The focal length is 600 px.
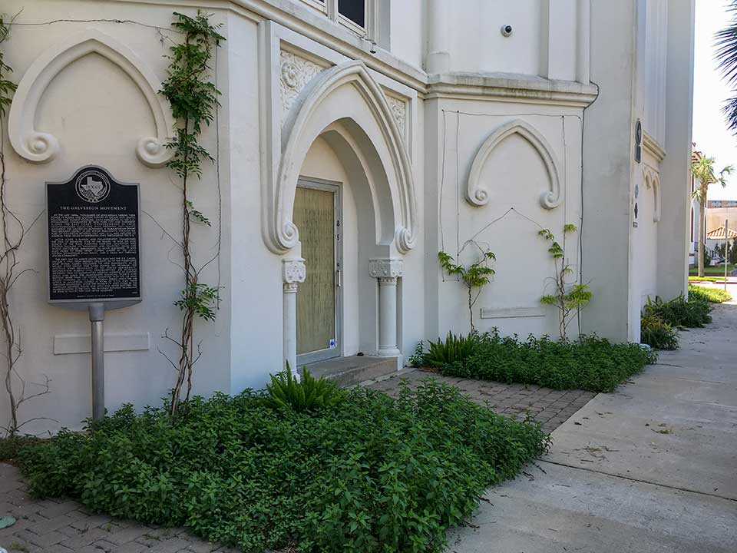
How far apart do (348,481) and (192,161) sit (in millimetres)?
3305

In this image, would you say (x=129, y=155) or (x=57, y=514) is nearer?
(x=57, y=514)

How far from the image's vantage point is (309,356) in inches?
300

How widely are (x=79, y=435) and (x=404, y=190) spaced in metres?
5.26

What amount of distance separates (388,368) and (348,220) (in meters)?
2.08

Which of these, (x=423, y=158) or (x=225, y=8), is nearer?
(x=225, y=8)

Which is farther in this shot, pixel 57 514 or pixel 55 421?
pixel 55 421

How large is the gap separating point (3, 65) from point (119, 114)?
0.96 metres

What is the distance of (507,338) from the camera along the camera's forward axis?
9039mm

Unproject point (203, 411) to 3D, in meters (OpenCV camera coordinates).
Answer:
(-1.37, 1.12, 5.03)

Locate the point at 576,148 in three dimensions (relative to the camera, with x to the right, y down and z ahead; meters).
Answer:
(3.32, -2.04, 9.63)

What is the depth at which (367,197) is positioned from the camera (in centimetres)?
827

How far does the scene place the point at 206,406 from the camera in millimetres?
5141

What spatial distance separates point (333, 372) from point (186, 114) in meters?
3.40

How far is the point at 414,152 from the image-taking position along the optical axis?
8.70m

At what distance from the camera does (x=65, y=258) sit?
16.9ft

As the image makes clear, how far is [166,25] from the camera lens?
18.0 ft

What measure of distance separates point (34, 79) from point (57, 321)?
6.81ft

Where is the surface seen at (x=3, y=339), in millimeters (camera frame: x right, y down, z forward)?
(-3150, 547, 5215)

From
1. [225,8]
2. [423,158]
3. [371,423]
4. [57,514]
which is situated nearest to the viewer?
[57,514]

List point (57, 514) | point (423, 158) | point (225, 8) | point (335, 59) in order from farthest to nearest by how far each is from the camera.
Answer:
point (423, 158) > point (335, 59) > point (225, 8) > point (57, 514)

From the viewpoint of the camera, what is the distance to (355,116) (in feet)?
24.4

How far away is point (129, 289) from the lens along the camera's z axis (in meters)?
5.33
